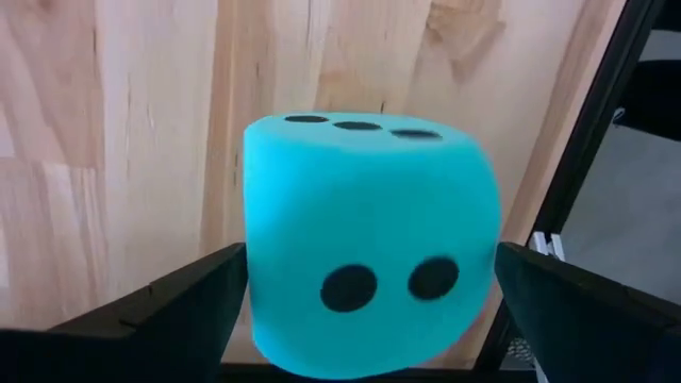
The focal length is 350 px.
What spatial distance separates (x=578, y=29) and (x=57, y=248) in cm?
27.0

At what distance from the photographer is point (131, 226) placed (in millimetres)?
164

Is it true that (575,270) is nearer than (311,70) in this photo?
Yes

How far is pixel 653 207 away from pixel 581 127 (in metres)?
1.258

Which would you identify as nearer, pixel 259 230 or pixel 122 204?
pixel 259 230

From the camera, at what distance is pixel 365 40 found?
0.151 metres

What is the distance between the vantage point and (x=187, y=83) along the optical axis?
146 millimetres

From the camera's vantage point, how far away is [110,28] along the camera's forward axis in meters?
0.135

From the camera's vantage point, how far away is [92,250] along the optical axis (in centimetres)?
16.5

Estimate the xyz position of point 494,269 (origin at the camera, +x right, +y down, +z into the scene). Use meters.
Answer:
(0.048, 0.024, 0.110)

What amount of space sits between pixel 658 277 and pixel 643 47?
1.444m

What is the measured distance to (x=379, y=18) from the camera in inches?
5.86

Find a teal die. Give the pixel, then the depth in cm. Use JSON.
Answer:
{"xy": [367, 225], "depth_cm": 8.9}

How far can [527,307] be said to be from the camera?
0.299 ft

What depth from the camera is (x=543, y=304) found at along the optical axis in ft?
0.279

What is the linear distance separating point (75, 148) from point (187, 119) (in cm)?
5.0

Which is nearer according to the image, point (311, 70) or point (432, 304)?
point (432, 304)

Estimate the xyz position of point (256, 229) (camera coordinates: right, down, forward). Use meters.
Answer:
(-0.023, 0.009, 0.091)
